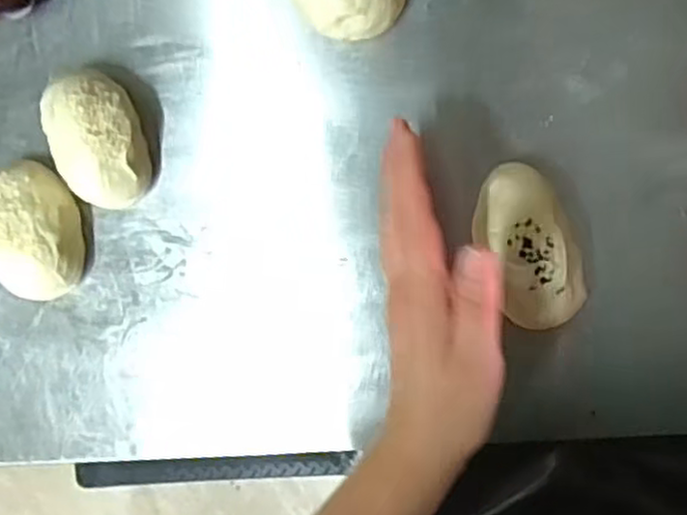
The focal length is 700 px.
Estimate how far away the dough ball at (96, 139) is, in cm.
41.9
